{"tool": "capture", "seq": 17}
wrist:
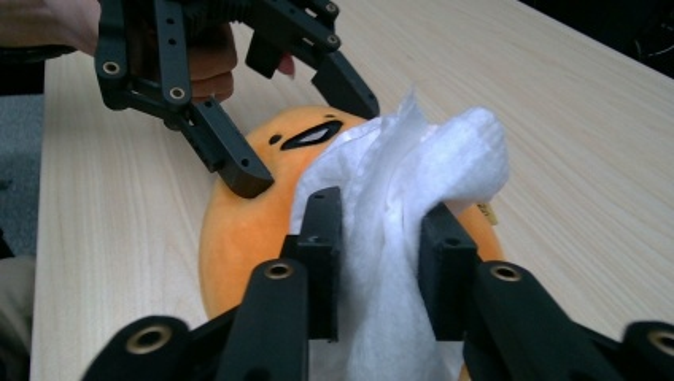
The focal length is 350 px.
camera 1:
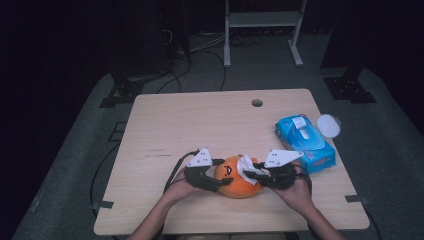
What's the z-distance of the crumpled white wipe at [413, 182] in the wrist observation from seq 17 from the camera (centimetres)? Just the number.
9.2
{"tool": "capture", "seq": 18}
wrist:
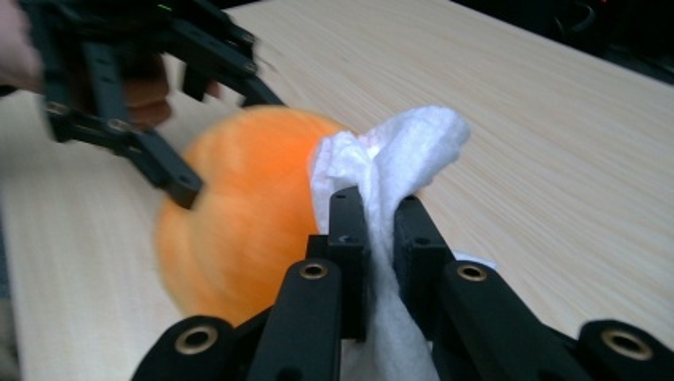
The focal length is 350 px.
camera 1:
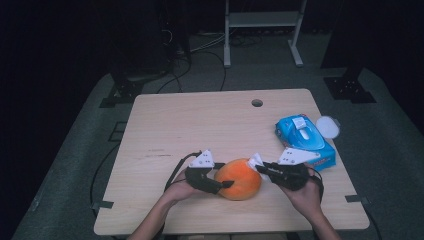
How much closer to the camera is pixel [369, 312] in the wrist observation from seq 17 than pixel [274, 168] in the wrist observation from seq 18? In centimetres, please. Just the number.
4.8
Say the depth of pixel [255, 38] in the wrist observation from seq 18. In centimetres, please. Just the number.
20.4
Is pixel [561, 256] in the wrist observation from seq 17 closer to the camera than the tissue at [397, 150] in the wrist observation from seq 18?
No.
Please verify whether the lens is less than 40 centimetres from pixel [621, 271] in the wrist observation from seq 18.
Yes.
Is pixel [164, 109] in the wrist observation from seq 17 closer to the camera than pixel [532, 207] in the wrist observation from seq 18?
Yes.
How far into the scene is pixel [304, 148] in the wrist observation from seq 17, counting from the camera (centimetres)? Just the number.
13.9
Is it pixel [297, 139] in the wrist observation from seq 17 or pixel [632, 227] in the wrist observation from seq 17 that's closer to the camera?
pixel [297, 139] in the wrist observation from seq 17
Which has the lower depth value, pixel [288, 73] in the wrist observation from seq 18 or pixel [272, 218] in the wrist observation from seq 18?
pixel [272, 218] in the wrist observation from seq 18
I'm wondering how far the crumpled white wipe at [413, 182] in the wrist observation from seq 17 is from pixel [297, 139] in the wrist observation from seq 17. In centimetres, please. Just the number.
6.5
